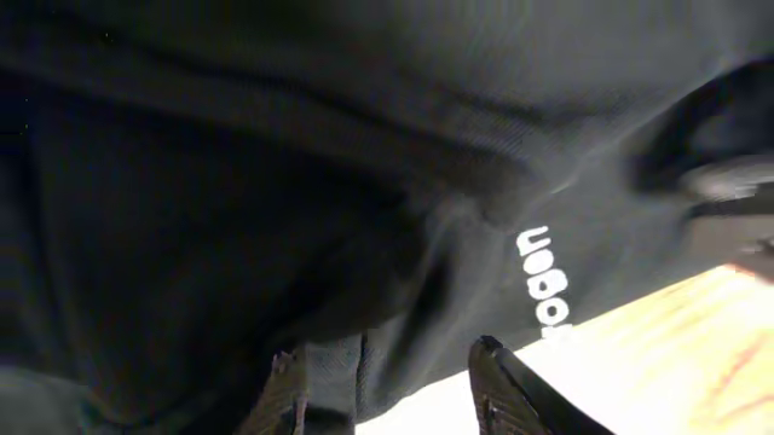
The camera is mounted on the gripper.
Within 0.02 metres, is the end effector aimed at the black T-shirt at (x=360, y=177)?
no
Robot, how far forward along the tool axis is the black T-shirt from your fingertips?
around 0.032 metres
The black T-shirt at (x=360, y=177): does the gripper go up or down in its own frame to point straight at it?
up
